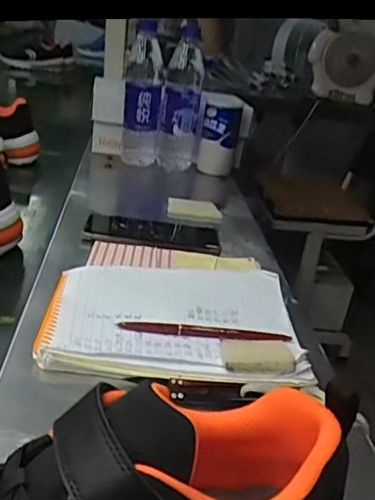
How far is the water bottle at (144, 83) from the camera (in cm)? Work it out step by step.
Edge pixels: (147, 18), (139, 166)
True size ≈ 23.9 cm
Size in pixels = √((147 - 139)² + (166 - 18)²) = 148 px
Focal length ≈ 580 px
Depth = focal length × true size / size in pixels = 580 × 23.9 / 148 = 93.7 cm
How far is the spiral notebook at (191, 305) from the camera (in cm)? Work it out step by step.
Edge pixels: (33, 343), (305, 350)
True size ≈ 22.6 cm
Size in pixels = √((305 - 33)² + (350 - 343)²) = 272 px
Depth = focal length × true size / size in pixels = 580 × 22.6 / 272 = 48.2 cm
